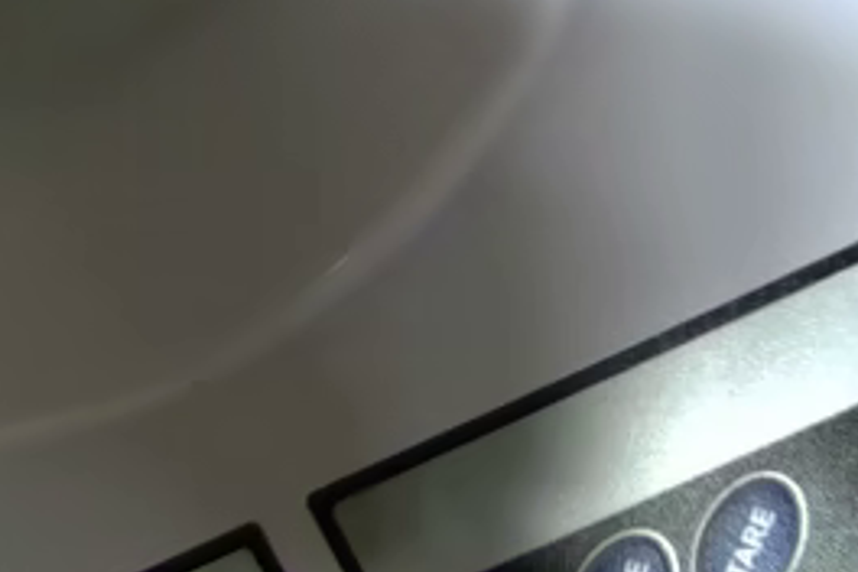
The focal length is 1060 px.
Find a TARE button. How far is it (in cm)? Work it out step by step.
Position in the image: (749, 537)
Opposite edges: (705, 518), (795, 563)
Apparent span = sqrt((795 - 705)^2 + (563 - 518)^2) = 101 px
Actual span ≈ 1.1 cm
Depth = focal length * actual span / apparent span = 1060 * 1.1 / 101 = 11.5 cm
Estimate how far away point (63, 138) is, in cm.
9.5
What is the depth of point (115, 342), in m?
0.100
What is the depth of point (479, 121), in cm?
10.0
